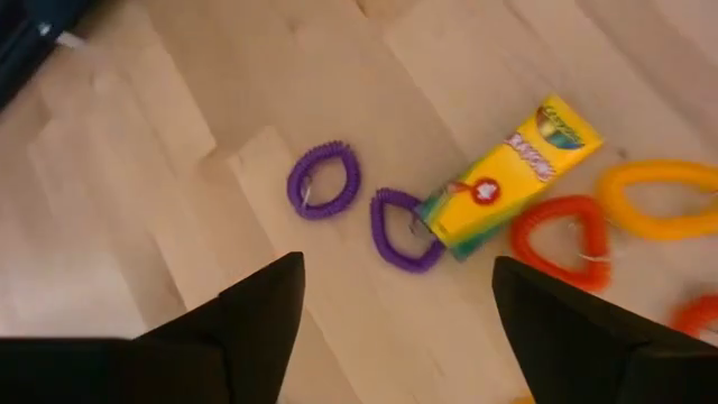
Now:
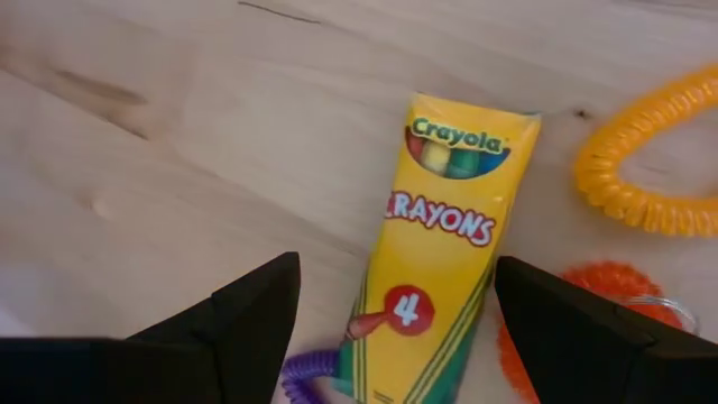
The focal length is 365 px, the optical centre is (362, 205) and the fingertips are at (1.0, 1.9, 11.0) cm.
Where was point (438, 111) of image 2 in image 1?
[560, 108]
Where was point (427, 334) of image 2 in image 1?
[487, 207]
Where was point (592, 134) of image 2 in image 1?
[620, 165]
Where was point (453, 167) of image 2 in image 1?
[552, 138]
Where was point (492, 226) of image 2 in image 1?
[552, 175]
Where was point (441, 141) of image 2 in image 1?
[553, 122]
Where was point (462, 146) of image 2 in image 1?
[562, 131]
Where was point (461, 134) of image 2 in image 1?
[565, 124]
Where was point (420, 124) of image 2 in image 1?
[548, 108]
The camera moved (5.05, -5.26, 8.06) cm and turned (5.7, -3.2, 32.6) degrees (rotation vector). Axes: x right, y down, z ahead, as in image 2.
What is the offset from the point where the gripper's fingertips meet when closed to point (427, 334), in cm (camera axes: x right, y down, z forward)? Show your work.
In image 1: (487, 207)
Lens distortion: small
With the camera's turn undone = (487, 207) rotated by (-5.7, 3.2, -32.6) degrees = (500, 167)
Disparity in y = 167 - 334 = -167 px
Pixels from centre = 167 - 205 = -38 px
Depth = (focal length · move down - pixels from centre · move ahead) / disparity = (365 · (-5.26) - (-38) · 8.06) / (-167) = (-1919.9 - (-306.28)) / (-167) = -1613.62 / (-167) = 9.7 cm
Right of the camera = (x - centre x) · depth / focal length = (427 - 362) · 9.7 / 365 = 1.7 cm
Down from the camera = (y - centre y) · depth / focal length = (334 - 205) · 9.7 / 365 = 3.4 cm
From the fingertips = (right, down, depth) - fingertips = (1.7, 3.4, 9.7) - (1.0, 1.9, 11.0) = (0.7, 1.5, -1.3) cm
Between the fingers? yes
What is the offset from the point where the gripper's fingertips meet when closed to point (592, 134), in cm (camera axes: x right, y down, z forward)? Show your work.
In image 1: (620, 165)
Lens distortion: small
With the camera's turn undone = (620, 165) rotated by (-5.7, 3.2, -32.6) degrees = (590, 59)
Disparity in y = 59 - 134 = -75 px
Pixels from centre = 59 - 205 = -146 px
Depth = (focal length · move down - pixels from centre · move ahead) / disparity = (365 · (-5.26) - (-146) · 8.06) / (-75) = (-1919.9 - (-1176.76)) / (-75) = -743.14 / (-75) = 9.9 cm
Right of the camera = (x - centre x) · depth / focal length = (592 - 362) · 9.9 / 365 = 6.2 cm
Down from the camera = (y - centre y) · depth / focal length = (134 - 205) · 9.9 / 365 = -1.9 cm
From the fingertips = (right, down, depth) - fingertips = (6.2, -1.9, 9.9) - (1.0, 1.9, 11.0) = (5.2, -3.8, -1.1) cm
Between the fingers? no
